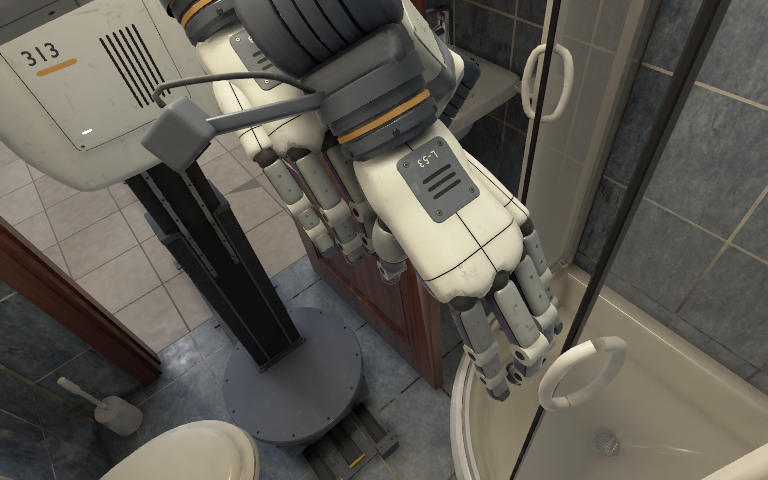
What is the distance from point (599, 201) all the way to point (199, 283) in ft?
3.69

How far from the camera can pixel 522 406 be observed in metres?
1.45

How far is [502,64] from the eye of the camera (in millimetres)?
1336

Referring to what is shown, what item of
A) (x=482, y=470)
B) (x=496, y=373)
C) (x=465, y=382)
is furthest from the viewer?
(x=465, y=382)

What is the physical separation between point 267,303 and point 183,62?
0.81 metres

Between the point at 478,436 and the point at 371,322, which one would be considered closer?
the point at 478,436

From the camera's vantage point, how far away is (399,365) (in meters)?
1.70

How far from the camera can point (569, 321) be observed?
159.9 cm

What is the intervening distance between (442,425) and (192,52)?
1.36m

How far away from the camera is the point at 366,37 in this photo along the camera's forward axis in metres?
0.23

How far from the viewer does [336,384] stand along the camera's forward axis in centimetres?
140.4

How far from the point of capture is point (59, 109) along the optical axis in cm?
54.5

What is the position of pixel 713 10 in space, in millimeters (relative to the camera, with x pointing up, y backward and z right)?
(104, -205, 149)

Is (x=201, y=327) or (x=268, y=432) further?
(x=201, y=327)

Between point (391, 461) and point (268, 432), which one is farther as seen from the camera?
point (391, 461)

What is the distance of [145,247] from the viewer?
2.24 meters

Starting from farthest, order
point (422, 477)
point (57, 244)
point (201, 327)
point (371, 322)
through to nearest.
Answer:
1. point (57, 244)
2. point (201, 327)
3. point (371, 322)
4. point (422, 477)

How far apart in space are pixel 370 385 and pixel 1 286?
114.8cm

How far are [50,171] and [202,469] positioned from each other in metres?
0.82

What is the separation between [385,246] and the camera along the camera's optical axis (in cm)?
26.7

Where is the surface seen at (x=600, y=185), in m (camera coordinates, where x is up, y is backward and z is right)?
(0.156, -1.296, 0.619)

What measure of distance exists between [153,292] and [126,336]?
1.498 feet

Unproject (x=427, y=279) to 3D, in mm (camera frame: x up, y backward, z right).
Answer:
(-21, -245, 24)
